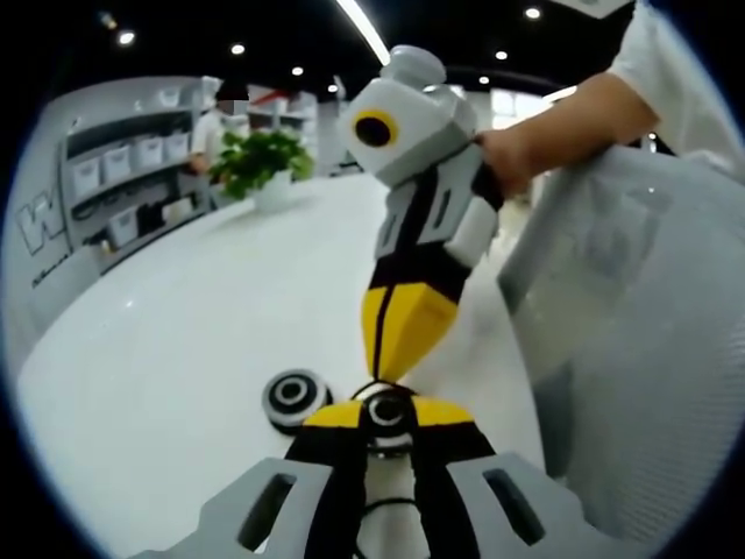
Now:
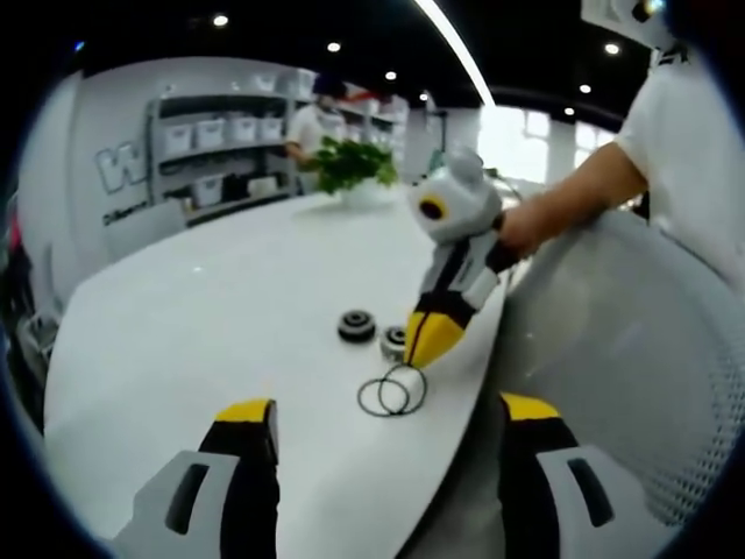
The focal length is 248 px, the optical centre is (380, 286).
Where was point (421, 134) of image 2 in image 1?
[334, 127]
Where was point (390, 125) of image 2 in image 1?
[300, 122]
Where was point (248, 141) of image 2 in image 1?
[156, 164]
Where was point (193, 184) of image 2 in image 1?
[108, 224]
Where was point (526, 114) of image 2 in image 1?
hidden
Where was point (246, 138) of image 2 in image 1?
[153, 160]
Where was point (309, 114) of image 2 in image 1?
[211, 120]
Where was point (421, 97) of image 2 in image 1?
[330, 88]
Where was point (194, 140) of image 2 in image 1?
[102, 174]
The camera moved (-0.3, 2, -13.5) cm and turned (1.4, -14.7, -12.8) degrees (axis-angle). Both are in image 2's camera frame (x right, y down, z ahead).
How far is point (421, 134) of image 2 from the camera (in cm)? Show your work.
In image 1: (334, 127)
Lens distortion: too large to triangulate
Estimated depth ≈ 436.6 cm
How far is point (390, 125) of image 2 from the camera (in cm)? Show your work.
In image 1: (300, 122)
Lens distortion: too large to triangulate
Estimated depth ≈ 377.5 cm
